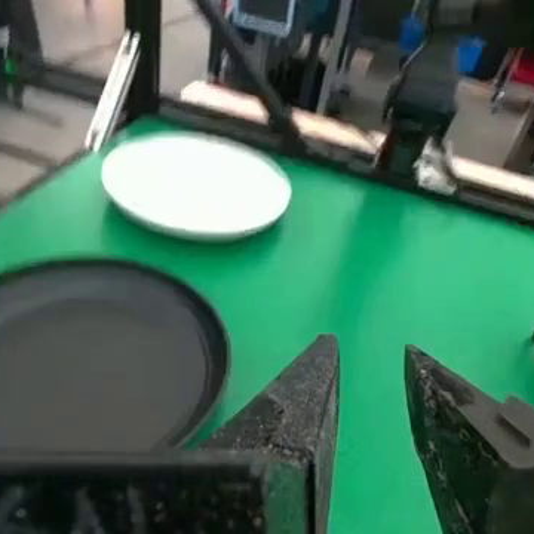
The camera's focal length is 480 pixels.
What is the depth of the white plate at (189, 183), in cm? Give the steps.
Physical size ≈ 19.0 cm
Opposite edges: (104, 186), (289, 186)
Size in pixels = 289 - 104 = 185 px
Depth = focal length * physical size / size in pixels = 480 * 19.0 / 185 = 49.3 cm
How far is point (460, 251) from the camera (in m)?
0.550
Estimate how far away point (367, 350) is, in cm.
39.5
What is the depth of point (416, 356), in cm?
9.5
